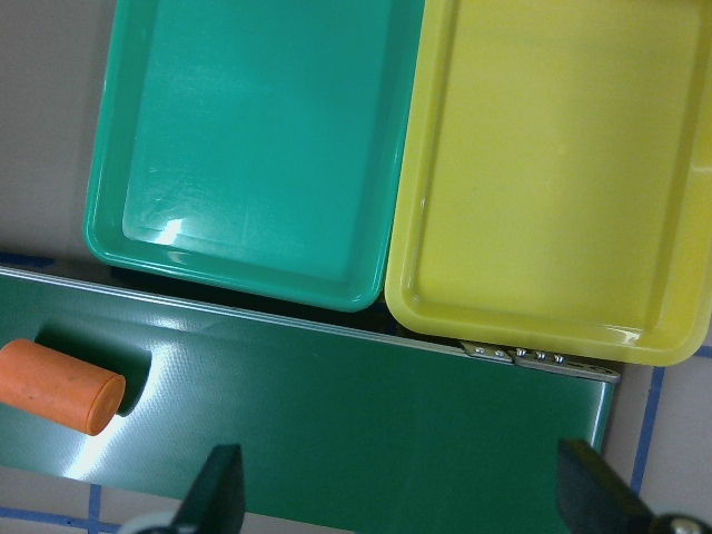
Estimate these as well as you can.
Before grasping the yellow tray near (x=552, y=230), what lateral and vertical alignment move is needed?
Right 15.1 cm; up 5.7 cm
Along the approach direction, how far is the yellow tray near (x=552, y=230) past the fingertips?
28.6 cm
